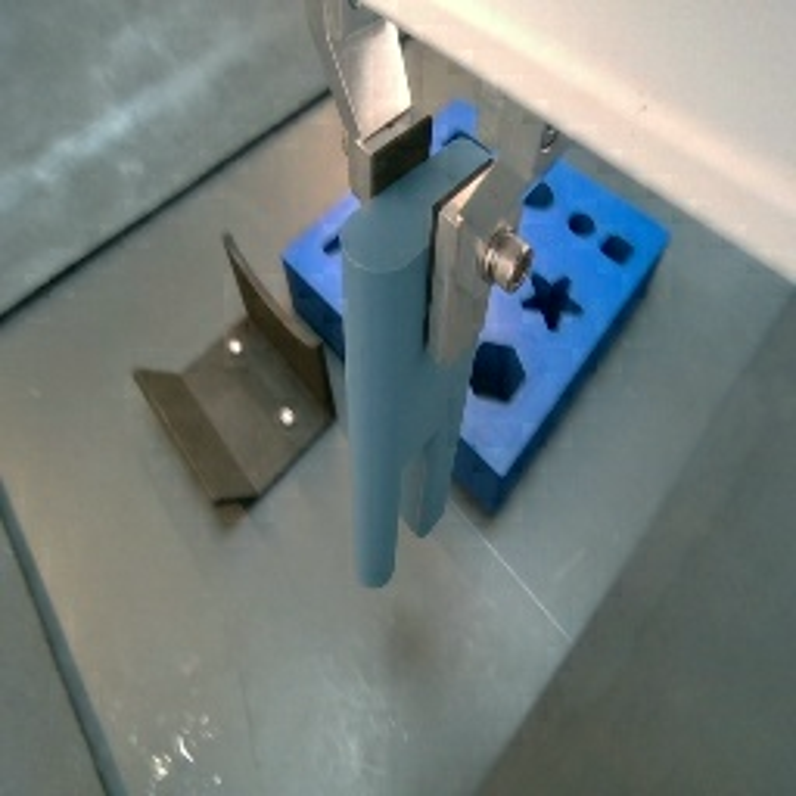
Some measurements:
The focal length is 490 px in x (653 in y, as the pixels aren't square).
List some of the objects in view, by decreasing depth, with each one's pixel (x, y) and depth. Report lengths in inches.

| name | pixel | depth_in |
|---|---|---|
| black metal bracket | [253, 402] | 15.6 |
| blue shape sorter block | [595, 253] | 15.3 |

